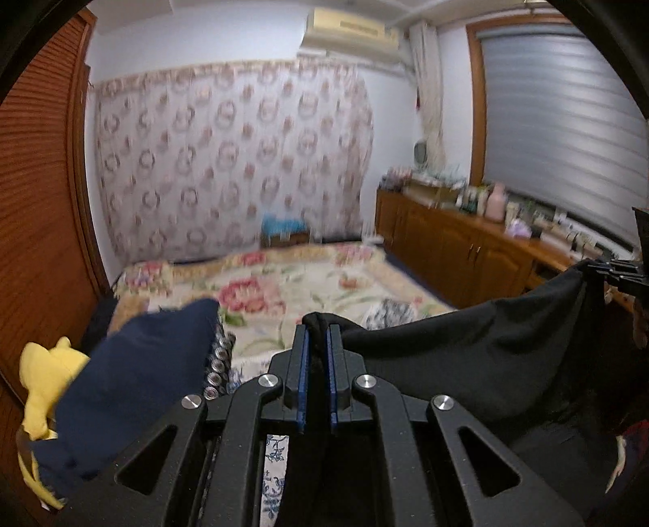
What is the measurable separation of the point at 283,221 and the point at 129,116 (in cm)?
153.4

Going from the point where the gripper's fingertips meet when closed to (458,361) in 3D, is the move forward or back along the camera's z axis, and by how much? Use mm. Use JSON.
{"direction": "forward", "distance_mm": 25}

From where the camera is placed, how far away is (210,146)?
1.53 metres

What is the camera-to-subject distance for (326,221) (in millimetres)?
2060

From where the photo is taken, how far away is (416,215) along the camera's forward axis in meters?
1.72

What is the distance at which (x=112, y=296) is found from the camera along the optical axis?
826 mm

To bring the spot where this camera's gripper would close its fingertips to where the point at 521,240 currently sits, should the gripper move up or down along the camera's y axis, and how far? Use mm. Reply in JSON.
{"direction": "up", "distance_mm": 208}

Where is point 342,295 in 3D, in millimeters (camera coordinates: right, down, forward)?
(96, 89, 989)

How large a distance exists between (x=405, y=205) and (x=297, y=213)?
2.821ft

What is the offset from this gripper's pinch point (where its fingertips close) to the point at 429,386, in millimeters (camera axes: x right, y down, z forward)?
(72, 39, 9)

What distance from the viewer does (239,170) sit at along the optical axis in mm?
1680

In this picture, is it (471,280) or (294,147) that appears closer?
(471,280)

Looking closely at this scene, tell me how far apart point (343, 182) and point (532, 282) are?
5.176 feet

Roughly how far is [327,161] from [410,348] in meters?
1.94

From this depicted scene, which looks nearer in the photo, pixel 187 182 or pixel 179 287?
pixel 179 287

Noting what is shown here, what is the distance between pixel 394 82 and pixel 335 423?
2531 millimetres

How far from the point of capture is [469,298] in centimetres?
135.0

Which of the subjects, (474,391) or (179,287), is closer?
(474,391)

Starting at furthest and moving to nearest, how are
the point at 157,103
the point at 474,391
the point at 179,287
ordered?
the point at 157,103 > the point at 179,287 > the point at 474,391

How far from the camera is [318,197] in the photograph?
6.429 ft

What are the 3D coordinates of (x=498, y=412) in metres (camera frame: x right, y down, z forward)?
(0.131, 0.101, 0.126)

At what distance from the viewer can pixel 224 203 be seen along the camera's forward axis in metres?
1.74

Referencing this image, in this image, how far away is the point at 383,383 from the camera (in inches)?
2.96

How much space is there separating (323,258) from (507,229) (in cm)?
109.5

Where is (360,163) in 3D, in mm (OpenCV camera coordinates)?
(352, -920, 1942)

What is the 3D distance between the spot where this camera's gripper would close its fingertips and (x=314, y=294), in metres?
0.86

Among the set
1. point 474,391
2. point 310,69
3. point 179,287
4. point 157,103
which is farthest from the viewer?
point 310,69
